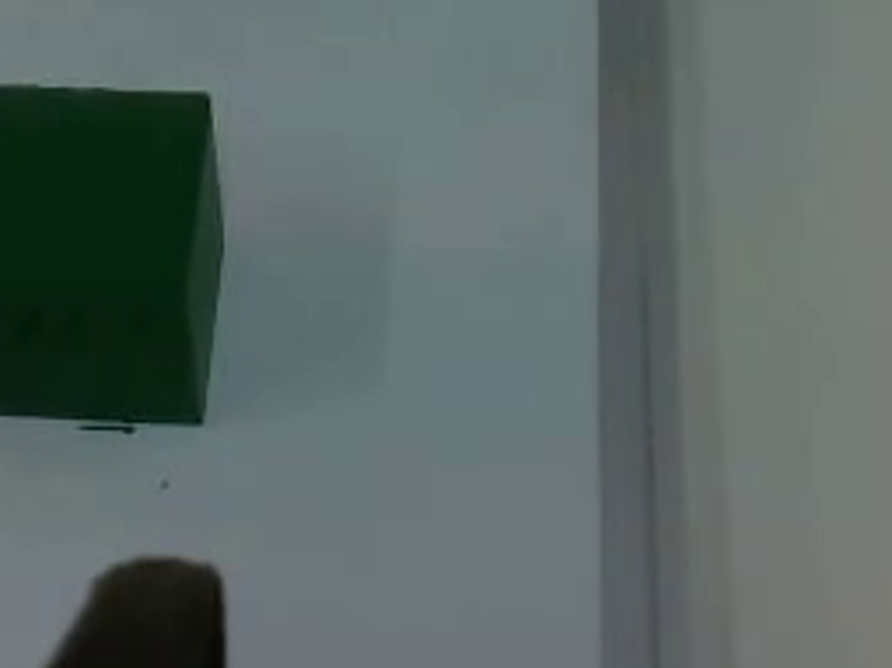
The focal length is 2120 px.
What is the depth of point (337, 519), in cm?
41.7
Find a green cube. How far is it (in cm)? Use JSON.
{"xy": [82, 264], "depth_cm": 39.6}
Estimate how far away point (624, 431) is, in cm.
42.8
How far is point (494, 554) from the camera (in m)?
0.411
